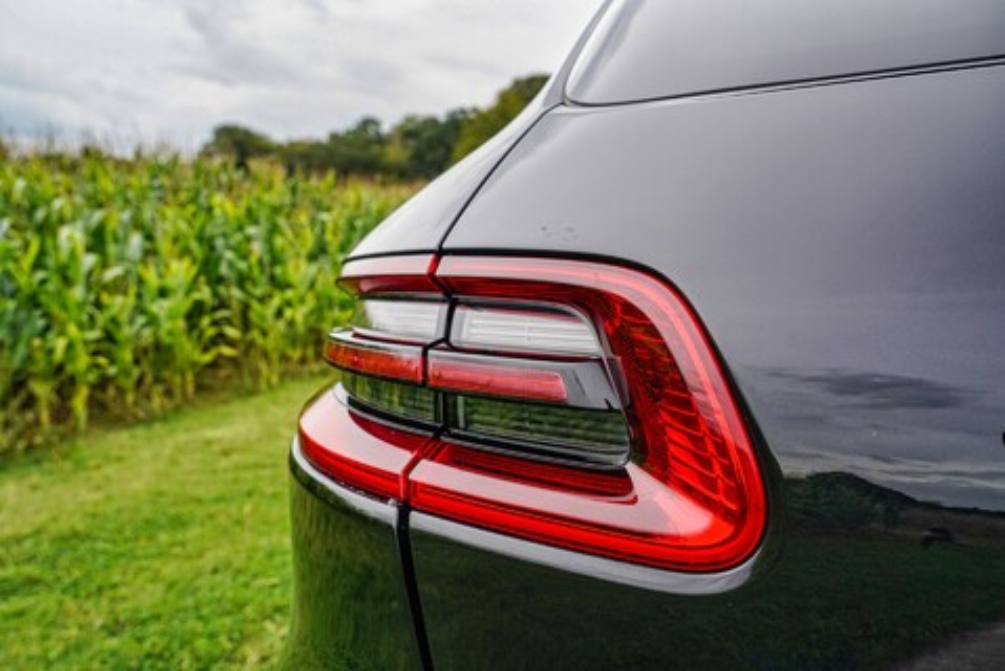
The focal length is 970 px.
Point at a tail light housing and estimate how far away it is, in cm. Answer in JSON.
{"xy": [550, 407], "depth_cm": 76.2}
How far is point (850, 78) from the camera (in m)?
0.763
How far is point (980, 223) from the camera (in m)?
0.750
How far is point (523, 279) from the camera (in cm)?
76.4
